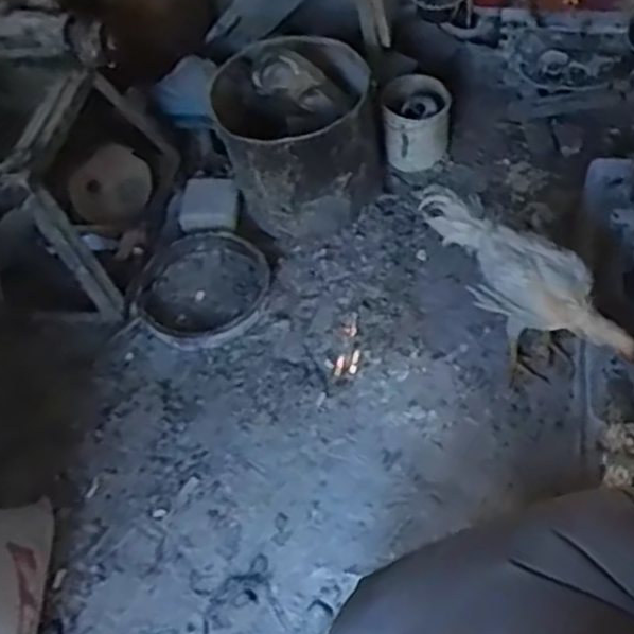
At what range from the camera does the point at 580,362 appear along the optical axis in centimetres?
156.0

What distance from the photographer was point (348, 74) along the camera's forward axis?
1729mm

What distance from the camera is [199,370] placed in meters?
1.723

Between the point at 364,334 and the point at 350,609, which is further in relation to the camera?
the point at 364,334

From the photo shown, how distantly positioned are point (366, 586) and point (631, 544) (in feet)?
1.454

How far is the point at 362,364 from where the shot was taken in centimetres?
165.3

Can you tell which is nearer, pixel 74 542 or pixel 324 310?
pixel 74 542

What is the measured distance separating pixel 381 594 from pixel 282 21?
1492 mm

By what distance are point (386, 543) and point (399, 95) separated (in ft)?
3.552

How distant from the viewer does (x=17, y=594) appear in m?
1.400

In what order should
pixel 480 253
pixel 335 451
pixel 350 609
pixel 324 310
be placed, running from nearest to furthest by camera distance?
pixel 350 609, pixel 480 253, pixel 335 451, pixel 324 310

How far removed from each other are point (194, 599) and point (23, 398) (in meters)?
0.564

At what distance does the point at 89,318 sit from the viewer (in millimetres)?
1771

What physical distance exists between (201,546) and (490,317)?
2.260ft

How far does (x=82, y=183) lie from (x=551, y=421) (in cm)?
112.8

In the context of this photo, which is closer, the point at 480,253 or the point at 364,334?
the point at 480,253

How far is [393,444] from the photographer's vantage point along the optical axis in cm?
155.0

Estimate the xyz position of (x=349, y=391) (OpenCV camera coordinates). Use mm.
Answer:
(72, 143, 1629)

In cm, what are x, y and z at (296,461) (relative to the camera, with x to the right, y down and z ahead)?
(-2.7, 26.2, 157.1)

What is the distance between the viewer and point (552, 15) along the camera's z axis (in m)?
1.700

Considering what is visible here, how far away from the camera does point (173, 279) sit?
1.818m

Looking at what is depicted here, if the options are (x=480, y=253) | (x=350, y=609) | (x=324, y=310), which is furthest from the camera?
(x=324, y=310)

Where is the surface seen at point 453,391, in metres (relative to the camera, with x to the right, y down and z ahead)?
(0.272, 0.145, 1.588)
